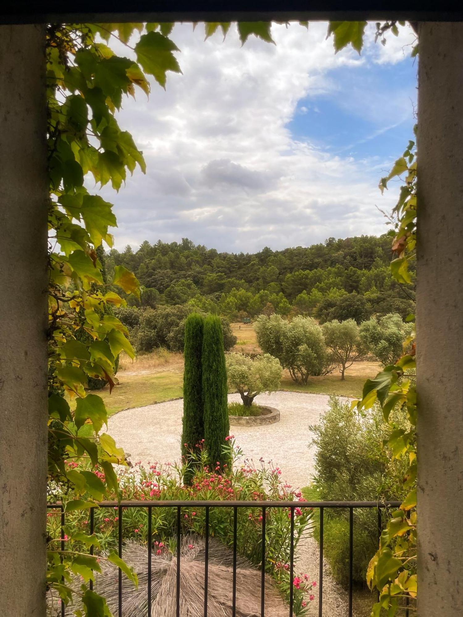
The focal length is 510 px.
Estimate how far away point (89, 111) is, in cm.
172.7
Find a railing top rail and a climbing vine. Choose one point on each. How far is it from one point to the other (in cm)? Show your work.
Railing top rail: at (239, 504), depth ≈ 216.5 cm
Climbing vine: at (89, 289), depth ≈ 180.5 cm
Gap across the image ≈ 103.9 cm
Depth gap = 216.5 − 180.5 = 36.0 cm
Distance = √(gap across the image² + depth gap²) = √(103.9² + 36.0²) = 110.0 cm
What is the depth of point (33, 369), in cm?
164.3
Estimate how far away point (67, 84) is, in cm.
170.7
